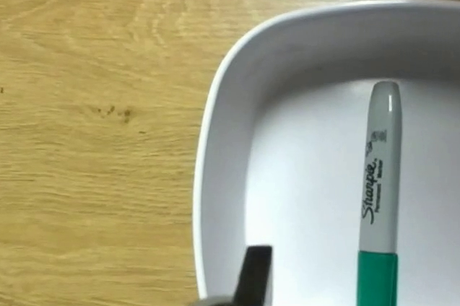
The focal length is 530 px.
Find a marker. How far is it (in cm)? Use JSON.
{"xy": [385, 118], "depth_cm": 28.5}
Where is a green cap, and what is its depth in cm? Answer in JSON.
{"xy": [375, 263], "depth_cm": 29.0}
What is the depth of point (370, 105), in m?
0.29
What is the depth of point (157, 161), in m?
0.31
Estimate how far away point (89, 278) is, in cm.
32.6
